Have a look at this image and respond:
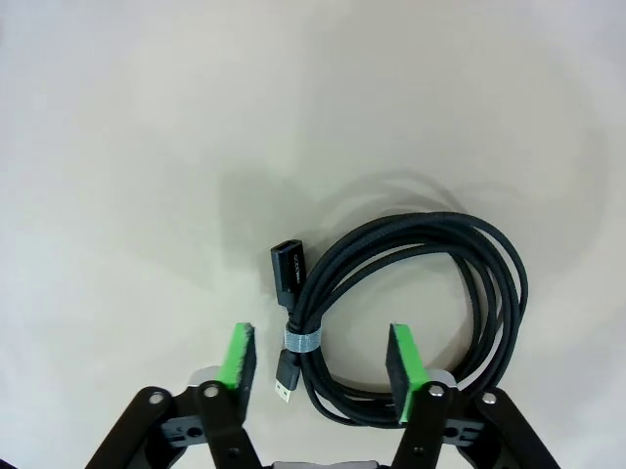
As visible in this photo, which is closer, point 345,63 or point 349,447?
point 345,63

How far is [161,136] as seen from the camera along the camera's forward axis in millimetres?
157

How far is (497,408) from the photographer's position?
0.310ft

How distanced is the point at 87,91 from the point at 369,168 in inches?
6.01

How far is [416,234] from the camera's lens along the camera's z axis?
6.26 inches

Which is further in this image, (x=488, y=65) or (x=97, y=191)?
(x=97, y=191)

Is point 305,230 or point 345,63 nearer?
point 345,63

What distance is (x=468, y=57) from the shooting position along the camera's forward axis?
14.3 centimetres

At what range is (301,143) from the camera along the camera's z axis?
159 mm

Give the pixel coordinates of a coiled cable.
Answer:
(422, 302)

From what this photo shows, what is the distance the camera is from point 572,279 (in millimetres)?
180

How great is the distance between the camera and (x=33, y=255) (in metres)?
0.179

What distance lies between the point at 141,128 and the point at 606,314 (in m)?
0.318

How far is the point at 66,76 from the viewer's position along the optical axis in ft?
0.474

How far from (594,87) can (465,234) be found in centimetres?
12.4

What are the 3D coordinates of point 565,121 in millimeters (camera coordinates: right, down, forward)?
(136, -65, 150)

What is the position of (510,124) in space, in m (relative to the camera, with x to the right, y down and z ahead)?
(0.098, -0.059, 0.153)

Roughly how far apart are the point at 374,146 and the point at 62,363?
0.261 metres
